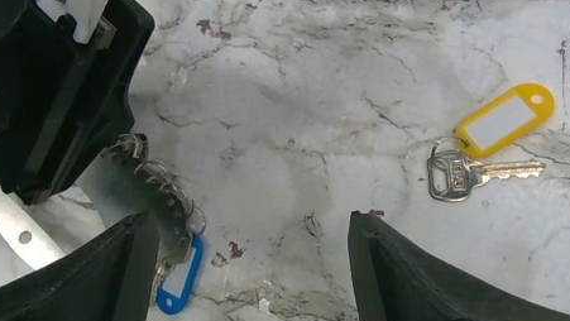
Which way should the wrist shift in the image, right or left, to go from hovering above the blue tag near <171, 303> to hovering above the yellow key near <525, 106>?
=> right
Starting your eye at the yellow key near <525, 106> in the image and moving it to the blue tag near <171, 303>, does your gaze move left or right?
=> left
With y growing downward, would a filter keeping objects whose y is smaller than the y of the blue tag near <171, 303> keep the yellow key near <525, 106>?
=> yes
